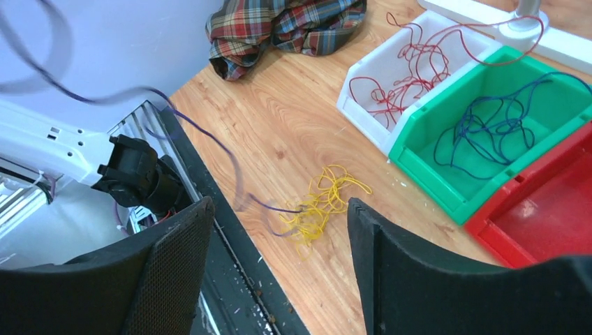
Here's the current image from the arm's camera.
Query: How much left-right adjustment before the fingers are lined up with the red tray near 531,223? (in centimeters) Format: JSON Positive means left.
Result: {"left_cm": -26.5}
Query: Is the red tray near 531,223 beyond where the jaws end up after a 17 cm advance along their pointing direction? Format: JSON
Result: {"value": false}
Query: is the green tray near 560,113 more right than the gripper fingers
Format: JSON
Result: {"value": true}
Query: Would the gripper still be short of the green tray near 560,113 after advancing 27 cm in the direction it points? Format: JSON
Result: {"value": false}
